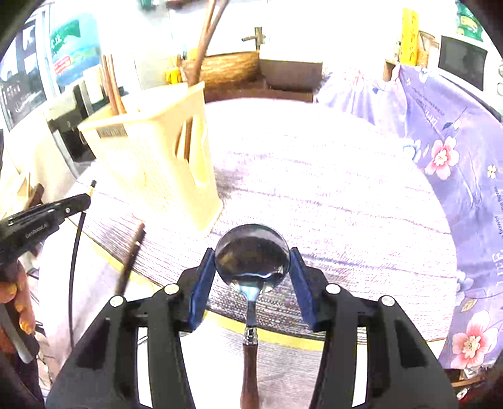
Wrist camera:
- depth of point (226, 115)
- 45.4 centimeters.
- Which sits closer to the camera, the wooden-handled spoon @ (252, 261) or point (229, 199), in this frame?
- The wooden-handled spoon @ (252, 261).
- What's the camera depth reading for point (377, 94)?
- 51.2 centimeters.
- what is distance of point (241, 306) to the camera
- 16.4 centimeters.
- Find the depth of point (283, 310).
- 15.9 centimeters.
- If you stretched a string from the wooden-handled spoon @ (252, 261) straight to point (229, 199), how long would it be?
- 16.4 centimeters.
